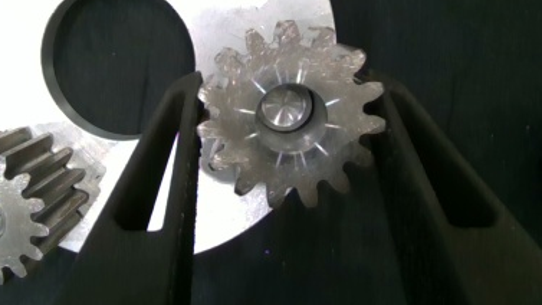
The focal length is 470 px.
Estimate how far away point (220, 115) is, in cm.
10.3
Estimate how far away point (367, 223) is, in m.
0.156
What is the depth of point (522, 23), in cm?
13.8
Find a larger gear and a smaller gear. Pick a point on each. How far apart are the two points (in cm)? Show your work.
Larger gear: at (285, 98), depth ≈ 10.8 cm
Smaller gear: at (0, 199), depth ≈ 13.0 cm
Offset in the image plane ≈ 8.2 cm
Depth offset = 13.0 − 10.8 = 2.2 cm
Straight-line distance = √(offset in the image plane² + depth offset²) = √(8.2² + 2.2²) = 8.5 cm
